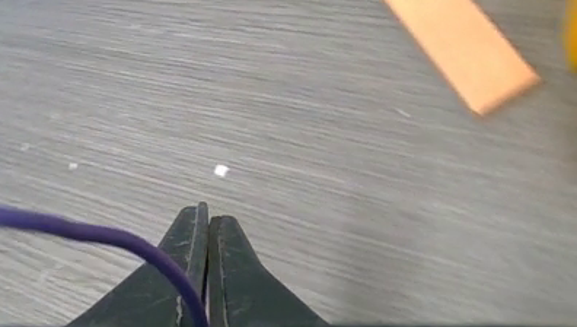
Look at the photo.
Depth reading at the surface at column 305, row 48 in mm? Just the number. 286
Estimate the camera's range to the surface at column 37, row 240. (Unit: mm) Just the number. 298
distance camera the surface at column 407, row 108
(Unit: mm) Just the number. 263
